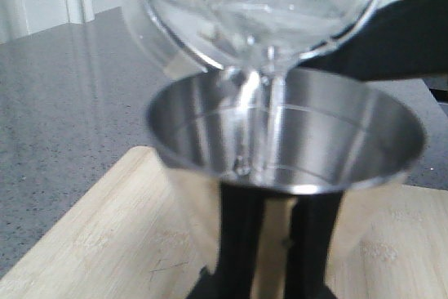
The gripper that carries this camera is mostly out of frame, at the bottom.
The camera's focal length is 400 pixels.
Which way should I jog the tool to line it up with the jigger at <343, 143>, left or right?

right

